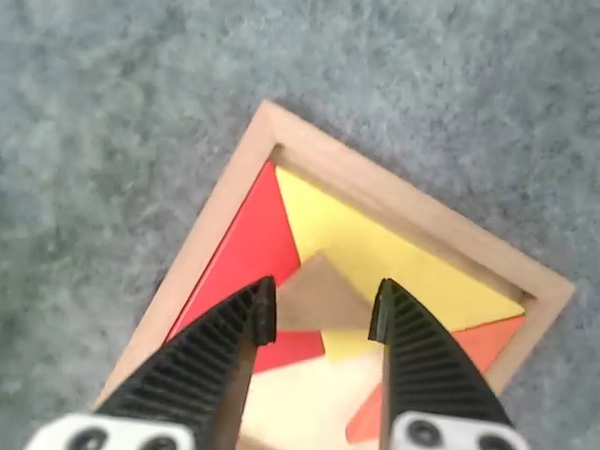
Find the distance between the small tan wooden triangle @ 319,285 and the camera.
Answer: 147 mm
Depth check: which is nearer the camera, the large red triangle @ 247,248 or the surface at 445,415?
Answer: the surface at 445,415
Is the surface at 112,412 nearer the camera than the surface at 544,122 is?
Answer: yes
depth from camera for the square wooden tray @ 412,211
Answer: 145 mm
